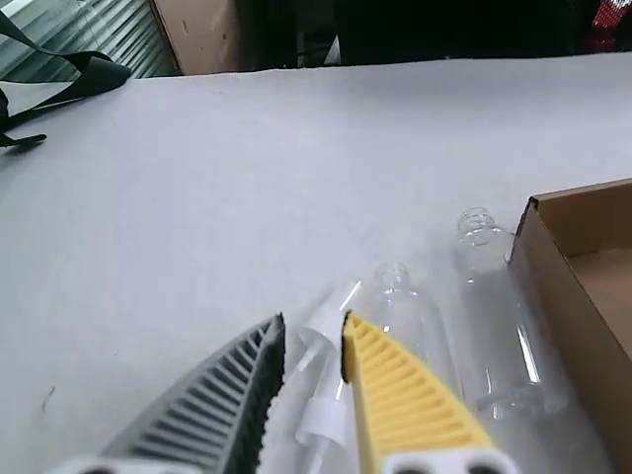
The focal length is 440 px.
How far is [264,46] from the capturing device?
155.0cm

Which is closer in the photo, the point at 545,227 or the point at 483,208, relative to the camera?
the point at 545,227

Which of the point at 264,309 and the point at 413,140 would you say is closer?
the point at 264,309

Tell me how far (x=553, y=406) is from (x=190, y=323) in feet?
0.619

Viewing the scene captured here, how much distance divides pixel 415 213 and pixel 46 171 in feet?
0.993

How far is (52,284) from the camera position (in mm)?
285

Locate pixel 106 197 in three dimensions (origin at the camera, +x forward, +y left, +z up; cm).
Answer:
(34.0, 16.1, 3.0)

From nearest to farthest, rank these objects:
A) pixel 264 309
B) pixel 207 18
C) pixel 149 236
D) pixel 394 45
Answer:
pixel 264 309
pixel 149 236
pixel 394 45
pixel 207 18

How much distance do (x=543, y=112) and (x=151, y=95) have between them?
0.357 metres

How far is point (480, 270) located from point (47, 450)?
9.55 inches

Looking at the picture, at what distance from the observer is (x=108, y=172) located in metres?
0.362

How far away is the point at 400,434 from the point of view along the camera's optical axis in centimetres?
8.6

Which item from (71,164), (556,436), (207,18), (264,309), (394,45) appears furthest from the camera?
(207,18)

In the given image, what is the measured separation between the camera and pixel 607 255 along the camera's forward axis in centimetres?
25.1

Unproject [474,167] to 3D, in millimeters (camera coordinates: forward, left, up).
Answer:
(319, -113, 50)

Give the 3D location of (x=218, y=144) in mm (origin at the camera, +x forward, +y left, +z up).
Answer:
(372, 82, 78)

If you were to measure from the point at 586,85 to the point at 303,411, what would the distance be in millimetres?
351

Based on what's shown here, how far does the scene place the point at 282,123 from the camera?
0.384m

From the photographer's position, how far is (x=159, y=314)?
260 millimetres

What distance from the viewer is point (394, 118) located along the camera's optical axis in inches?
14.57

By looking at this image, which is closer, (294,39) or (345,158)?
(345,158)

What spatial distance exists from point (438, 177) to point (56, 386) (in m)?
0.267

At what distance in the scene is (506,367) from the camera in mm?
216
